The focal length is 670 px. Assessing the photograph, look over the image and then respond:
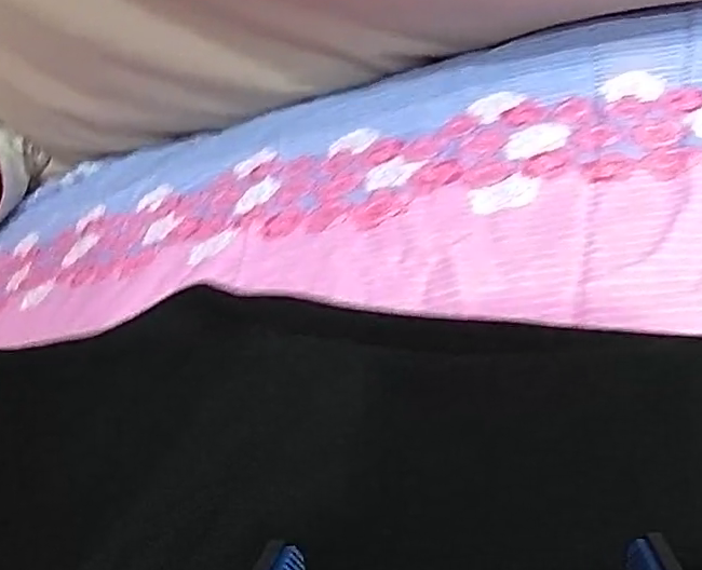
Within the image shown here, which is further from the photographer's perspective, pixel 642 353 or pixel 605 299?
pixel 605 299

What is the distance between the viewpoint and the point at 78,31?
0.531 m

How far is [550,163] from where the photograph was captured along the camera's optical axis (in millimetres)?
344

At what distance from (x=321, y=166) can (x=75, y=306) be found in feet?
0.667

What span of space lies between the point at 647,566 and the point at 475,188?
0.280 meters

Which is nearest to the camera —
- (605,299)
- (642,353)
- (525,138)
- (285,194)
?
(642,353)

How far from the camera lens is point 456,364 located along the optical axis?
21.3 cm

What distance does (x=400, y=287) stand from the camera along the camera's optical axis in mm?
306

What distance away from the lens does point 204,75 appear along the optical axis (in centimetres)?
55.2

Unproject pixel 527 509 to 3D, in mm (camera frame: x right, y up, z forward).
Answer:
(46, -59, 165)

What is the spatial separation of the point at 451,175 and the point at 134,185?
0.359 meters

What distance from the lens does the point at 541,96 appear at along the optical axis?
0.406 metres

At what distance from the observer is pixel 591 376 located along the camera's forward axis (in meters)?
0.185

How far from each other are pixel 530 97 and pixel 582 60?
0.050m

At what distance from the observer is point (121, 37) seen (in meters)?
0.528

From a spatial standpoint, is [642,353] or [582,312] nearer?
[642,353]

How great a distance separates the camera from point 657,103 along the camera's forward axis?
1.149 feet

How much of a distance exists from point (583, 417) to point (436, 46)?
37.9 centimetres

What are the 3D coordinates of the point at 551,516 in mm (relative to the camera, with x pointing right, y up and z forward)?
(51, -60, 159)

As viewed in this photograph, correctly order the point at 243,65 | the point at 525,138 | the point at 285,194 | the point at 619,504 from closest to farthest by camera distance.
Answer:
the point at 619,504, the point at 525,138, the point at 285,194, the point at 243,65

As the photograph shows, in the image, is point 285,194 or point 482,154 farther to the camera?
point 285,194

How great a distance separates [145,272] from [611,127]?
313 mm

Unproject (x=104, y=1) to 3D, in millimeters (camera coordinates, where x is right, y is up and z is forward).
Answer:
(-214, 241, 501)
